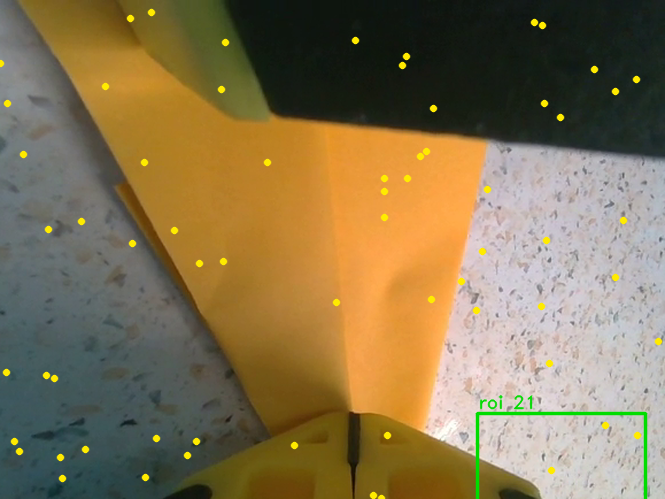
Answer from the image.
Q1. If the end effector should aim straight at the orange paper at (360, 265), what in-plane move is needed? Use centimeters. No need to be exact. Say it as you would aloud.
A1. right by zero centimetres; up by three centimetres

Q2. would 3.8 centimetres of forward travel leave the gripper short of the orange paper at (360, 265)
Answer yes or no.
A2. no

